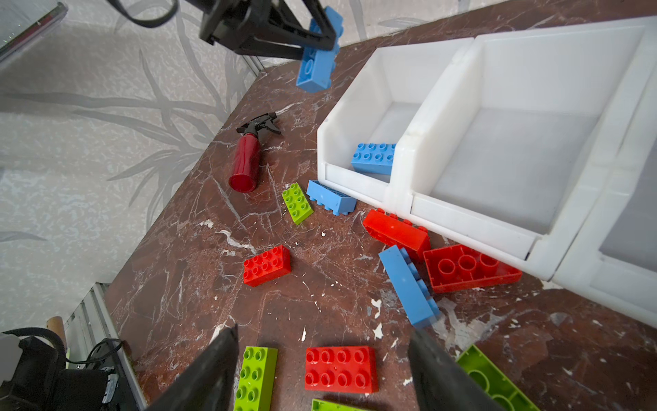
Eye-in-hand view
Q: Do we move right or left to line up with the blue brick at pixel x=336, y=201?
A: Right.
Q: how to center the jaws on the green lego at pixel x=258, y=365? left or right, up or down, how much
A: 0.062 metres to the left; 0.160 metres down.
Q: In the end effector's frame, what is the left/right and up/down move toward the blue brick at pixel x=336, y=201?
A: 0.023 metres to the right; 0.034 metres down.
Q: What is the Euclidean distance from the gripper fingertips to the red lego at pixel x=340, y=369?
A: 0.139 metres.
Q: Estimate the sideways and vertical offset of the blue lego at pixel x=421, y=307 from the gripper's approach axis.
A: 0.083 metres to the right; 0.064 metres down.
